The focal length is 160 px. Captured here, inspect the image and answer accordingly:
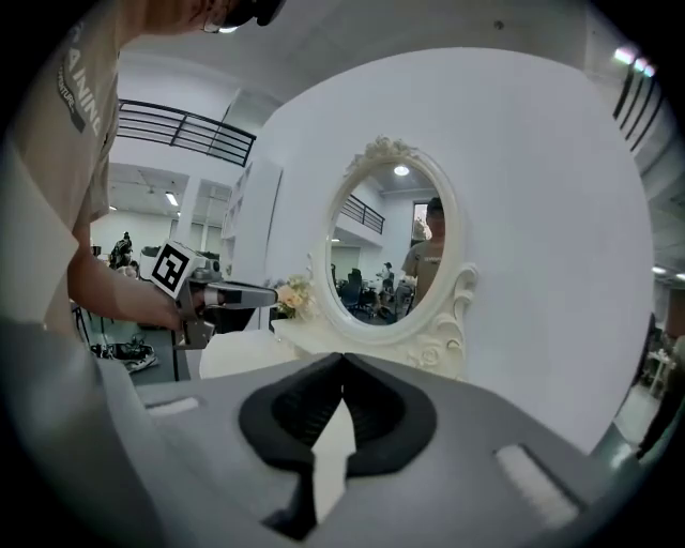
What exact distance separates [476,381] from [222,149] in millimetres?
4476

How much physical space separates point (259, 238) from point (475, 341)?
1.354 metres

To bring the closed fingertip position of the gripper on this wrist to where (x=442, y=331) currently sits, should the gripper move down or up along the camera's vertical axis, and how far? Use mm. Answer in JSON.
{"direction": "down", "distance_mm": 92}

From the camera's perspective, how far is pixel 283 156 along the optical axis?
4.119 feet

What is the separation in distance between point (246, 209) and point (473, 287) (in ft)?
4.494

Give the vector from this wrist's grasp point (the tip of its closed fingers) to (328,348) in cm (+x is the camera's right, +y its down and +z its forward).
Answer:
(-5.4, 20.5, 41.8)

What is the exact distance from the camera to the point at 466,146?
0.330 m

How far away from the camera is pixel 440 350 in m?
0.351

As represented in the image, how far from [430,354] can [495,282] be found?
0.239 m

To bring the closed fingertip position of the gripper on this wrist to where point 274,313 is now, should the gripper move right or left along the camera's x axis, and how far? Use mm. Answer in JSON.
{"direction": "left", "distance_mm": 339}

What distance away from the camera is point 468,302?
0.327 metres

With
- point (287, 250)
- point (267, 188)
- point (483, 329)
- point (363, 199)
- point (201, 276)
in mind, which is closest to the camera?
point (201, 276)

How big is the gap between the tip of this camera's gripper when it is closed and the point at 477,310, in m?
0.387

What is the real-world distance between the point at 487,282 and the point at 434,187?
0.295 metres

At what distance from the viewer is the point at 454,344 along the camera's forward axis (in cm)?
33.2

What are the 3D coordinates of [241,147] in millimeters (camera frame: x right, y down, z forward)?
(-2226, -2688, 2575)

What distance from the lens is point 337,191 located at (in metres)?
0.615

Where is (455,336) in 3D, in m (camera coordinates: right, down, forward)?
(0.266, 0.154, 0.335)

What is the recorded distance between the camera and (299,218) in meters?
0.882

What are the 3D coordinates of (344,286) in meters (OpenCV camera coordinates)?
(-0.007, 0.052, 0.633)

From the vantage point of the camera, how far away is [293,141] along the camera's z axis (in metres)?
1.143

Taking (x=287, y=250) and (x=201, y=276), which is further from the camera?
(x=287, y=250)

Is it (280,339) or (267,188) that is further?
(267,188)

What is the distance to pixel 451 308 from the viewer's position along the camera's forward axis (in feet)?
1.147

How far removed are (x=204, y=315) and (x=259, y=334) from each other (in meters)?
0.586

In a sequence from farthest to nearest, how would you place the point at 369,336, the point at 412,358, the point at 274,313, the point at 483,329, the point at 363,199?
the point at 274,313 > the point at 363,199 > the point at 369,336 > the point at 412,358 > the point at 483,329

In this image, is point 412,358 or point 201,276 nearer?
point 201,276
